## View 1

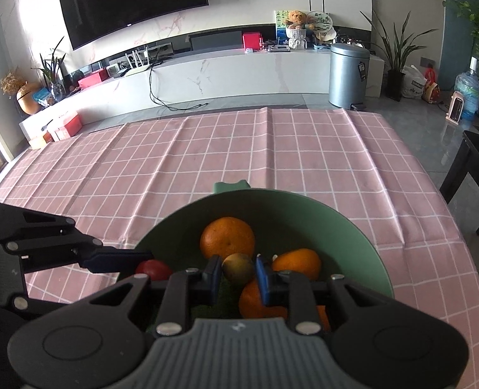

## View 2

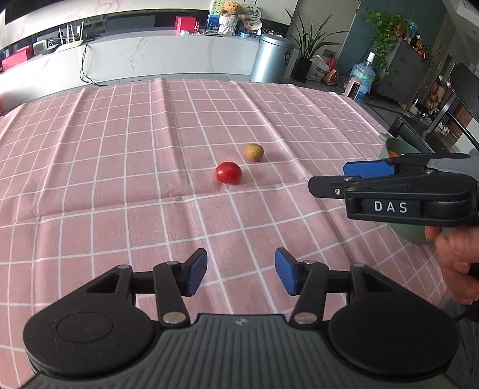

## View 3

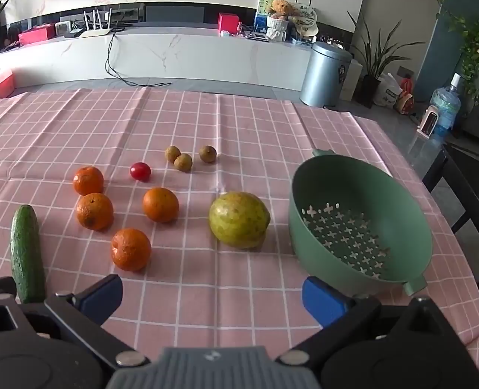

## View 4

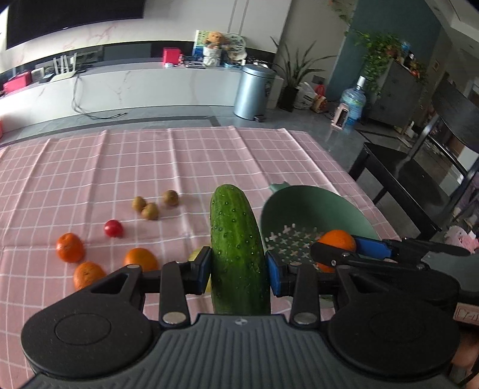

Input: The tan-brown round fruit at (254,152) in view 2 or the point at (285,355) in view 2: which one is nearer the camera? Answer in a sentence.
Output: Between the tan-brown round fruit at (254,152) in view 2 and the point at (285,355) in view 2, the lens is nearest to the point at (285,355) in view 2.
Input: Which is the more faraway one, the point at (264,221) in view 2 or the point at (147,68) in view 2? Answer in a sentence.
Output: Of the pair the point at (264,221) in view 2 and the point at (147,68) in view 2, the one farther out is the point at (147,68) in view 2.
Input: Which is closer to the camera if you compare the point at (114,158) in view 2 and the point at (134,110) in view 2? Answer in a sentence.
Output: Looking at the point at (114,158) in view 2 and the point at (134,110) in view 2, what sits nearer the lens is the point at (114,158) in view 2.
